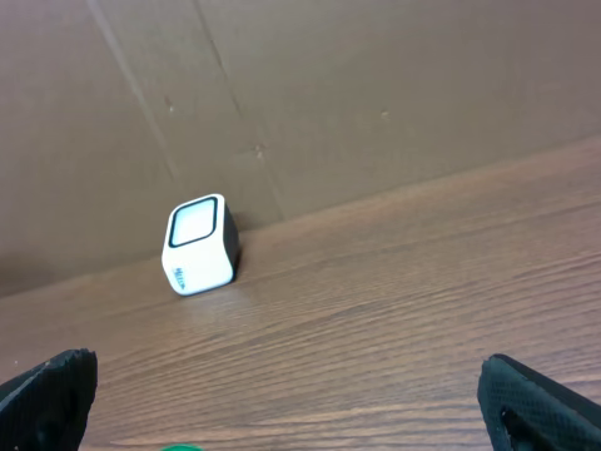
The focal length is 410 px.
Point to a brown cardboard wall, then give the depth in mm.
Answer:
(392, 87), 546 mm

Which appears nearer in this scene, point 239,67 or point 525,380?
point 525,380

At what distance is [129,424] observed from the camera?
368 millimetres

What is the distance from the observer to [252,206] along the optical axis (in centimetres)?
65.6

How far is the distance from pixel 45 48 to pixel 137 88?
145mm

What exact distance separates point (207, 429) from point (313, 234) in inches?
12.01

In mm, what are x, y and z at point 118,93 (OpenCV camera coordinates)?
(-273, -198, 596)

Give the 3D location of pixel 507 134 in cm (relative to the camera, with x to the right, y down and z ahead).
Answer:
(28.1, -12.3, 55.7)

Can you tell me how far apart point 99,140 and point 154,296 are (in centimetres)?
26.8

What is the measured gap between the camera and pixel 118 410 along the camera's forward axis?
388mm

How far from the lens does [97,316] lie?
58.7cm

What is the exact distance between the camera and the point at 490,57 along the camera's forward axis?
0.52 meters

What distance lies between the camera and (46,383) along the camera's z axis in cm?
7.6

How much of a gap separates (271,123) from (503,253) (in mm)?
353

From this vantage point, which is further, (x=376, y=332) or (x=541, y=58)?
(x=541, y=58)

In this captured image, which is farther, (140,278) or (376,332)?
(140,278)

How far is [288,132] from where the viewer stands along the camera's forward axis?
23.36 inches

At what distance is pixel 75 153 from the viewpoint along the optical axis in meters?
0.65
